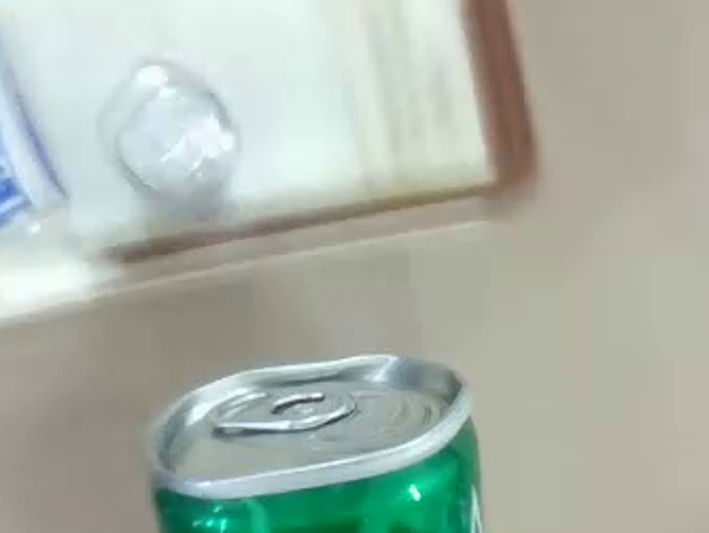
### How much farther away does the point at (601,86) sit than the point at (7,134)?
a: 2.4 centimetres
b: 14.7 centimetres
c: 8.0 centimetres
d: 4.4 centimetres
b: 14.7 centimetres

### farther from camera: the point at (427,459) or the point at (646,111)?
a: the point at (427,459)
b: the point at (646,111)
b: the point at (646,111)

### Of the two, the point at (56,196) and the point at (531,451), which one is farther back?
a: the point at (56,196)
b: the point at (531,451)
b: the point at (531,451)

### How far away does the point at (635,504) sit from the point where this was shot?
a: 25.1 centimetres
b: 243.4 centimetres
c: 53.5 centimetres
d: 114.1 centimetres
c: 53.5 centimetres

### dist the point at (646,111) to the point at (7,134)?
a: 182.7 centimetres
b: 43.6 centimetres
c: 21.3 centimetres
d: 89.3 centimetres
b: 43.6 centimetres

